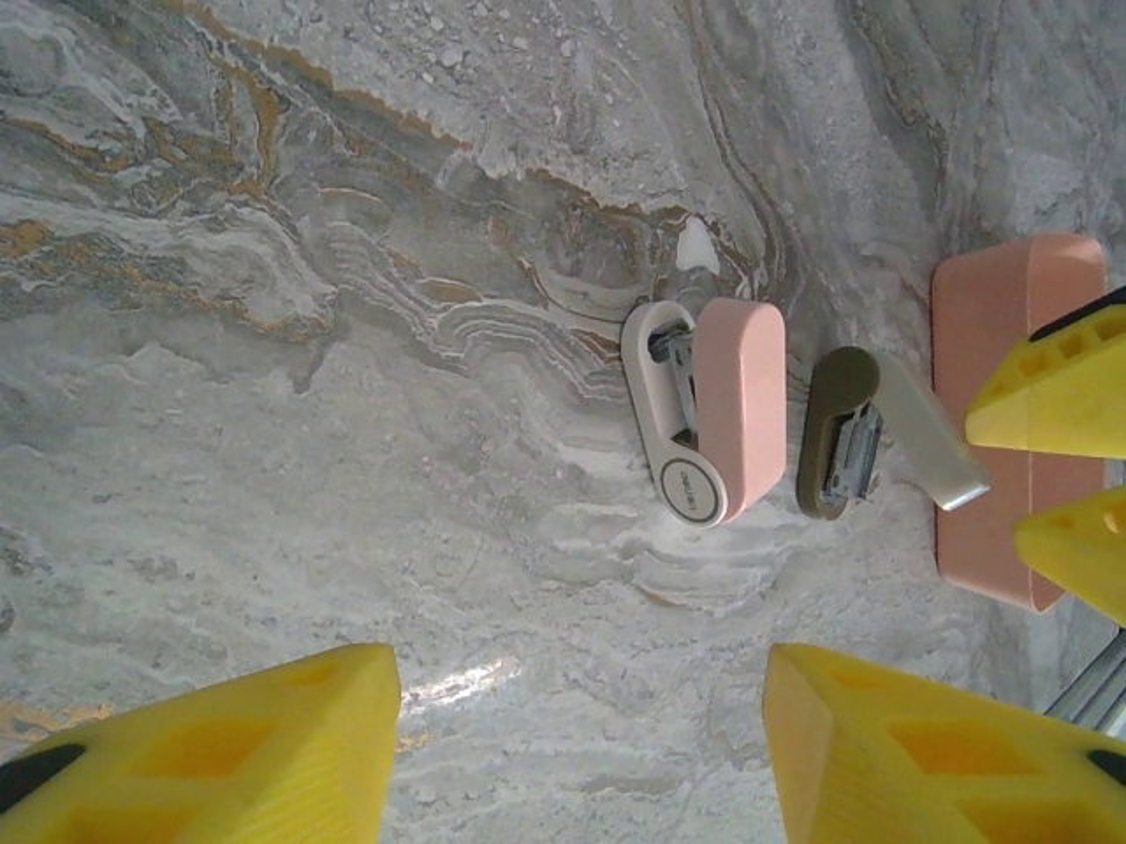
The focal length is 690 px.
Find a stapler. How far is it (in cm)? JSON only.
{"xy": [706, 378], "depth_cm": 18.3}
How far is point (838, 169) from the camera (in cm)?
27.9
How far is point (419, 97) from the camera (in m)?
0.158
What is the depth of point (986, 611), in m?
0.402
